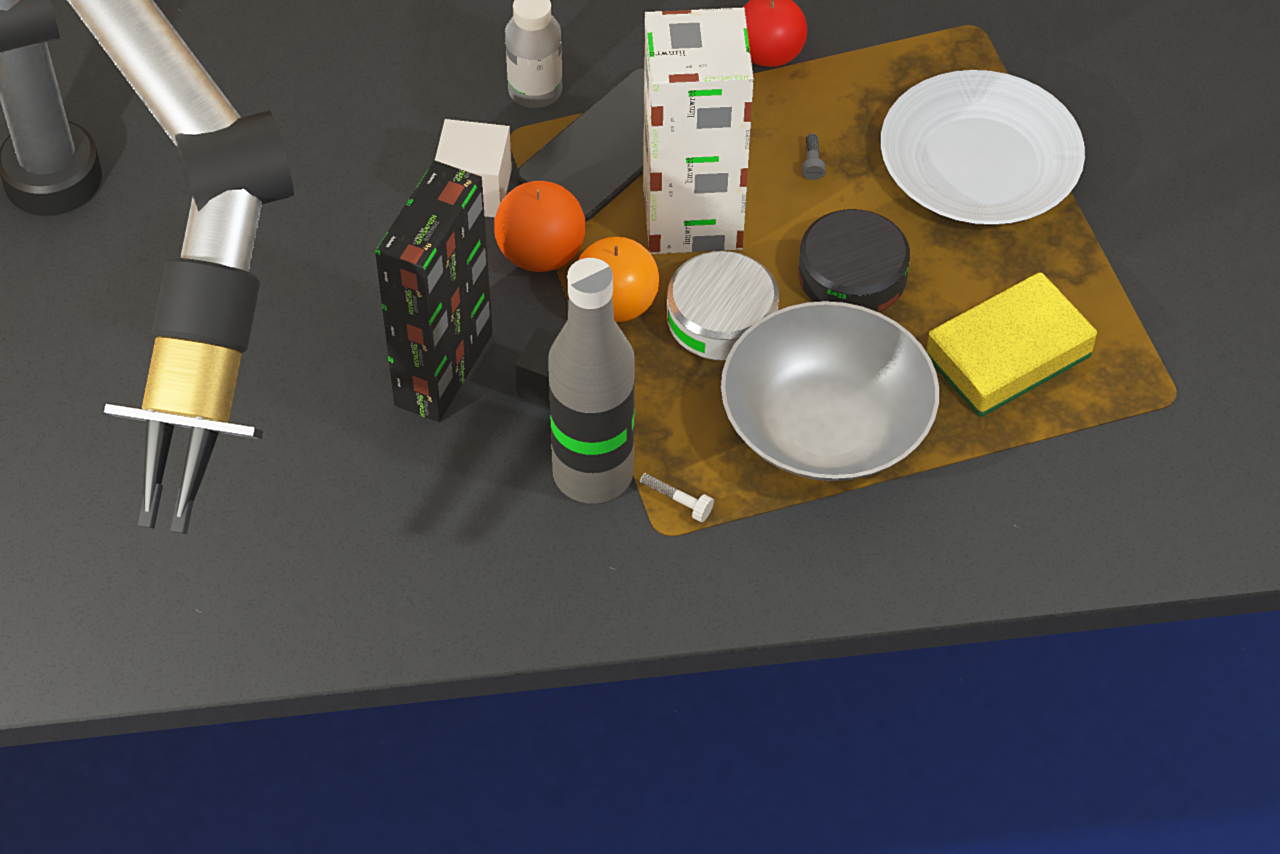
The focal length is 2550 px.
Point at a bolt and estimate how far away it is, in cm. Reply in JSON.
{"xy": [698, 505], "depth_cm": 184.5}
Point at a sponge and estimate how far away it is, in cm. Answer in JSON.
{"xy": [1010, 344], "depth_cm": 191.4}
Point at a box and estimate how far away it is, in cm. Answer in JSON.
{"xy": [435, 290], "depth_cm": 179.6}
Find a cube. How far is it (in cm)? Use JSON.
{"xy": [479, 156], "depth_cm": 199.2}
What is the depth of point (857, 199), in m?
2.035
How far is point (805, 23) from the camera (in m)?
2.093
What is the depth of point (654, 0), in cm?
216.1
